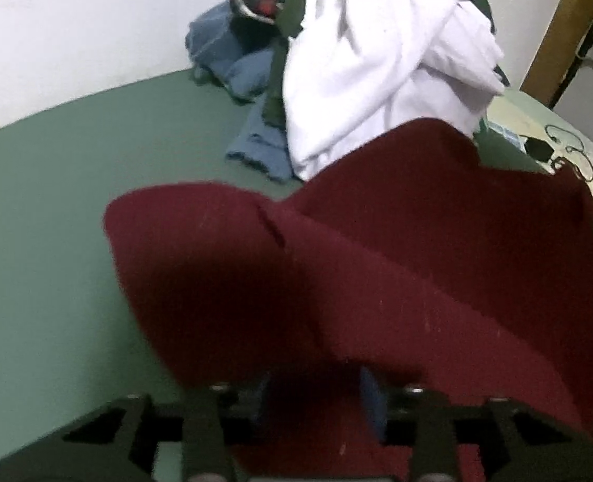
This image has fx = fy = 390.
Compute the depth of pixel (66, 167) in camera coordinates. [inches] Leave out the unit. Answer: 10.9
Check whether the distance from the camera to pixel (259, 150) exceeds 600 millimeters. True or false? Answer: false
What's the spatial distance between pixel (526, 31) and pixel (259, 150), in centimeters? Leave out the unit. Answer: 113.0
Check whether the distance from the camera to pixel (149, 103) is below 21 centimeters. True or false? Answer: false
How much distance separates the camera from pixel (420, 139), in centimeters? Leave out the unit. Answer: 26.4
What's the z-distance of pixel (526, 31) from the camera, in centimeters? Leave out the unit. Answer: 91.9
